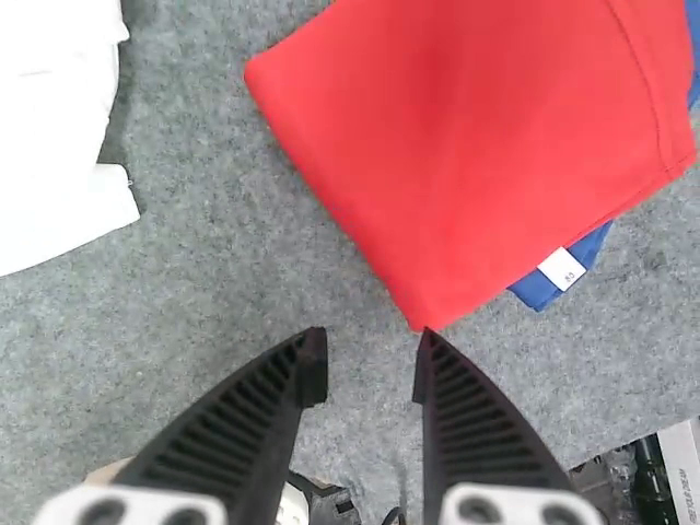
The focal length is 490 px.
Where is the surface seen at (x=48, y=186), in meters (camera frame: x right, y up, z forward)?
(-0.147, 0.036, 0.233)

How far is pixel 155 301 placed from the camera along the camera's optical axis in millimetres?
248

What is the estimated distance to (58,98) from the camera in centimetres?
22.6

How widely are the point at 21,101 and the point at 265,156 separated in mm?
112

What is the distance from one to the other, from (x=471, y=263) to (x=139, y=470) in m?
0.173

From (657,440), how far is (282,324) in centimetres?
114.0

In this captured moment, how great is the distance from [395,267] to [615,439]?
0.180 m

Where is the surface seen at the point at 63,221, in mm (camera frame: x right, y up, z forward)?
(-142, 20, 236)

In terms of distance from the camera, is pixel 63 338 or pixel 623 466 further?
pixel 623 466

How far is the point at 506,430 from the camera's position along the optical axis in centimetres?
9.3

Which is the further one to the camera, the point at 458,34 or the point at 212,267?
the point at 212,267

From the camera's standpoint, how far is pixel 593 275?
272mm

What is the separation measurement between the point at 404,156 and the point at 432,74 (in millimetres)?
36

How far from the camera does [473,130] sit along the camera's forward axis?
0.213m

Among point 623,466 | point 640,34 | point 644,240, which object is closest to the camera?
point 640,34

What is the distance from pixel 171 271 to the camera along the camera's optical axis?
0.808 ft

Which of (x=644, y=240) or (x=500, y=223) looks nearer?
(x=500, y=223)

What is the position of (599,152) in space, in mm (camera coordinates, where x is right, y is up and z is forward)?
(104, 48, 214)

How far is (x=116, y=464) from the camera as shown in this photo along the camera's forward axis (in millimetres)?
262

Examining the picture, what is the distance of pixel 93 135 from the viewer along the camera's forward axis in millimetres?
230

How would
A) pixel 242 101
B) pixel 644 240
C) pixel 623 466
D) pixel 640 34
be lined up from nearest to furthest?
pixel 640 34 → pixel 242 101 → pixel 644 240 → pixel 623 466

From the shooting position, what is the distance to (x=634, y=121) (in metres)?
0.210

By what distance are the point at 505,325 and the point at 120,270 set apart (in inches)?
7.96
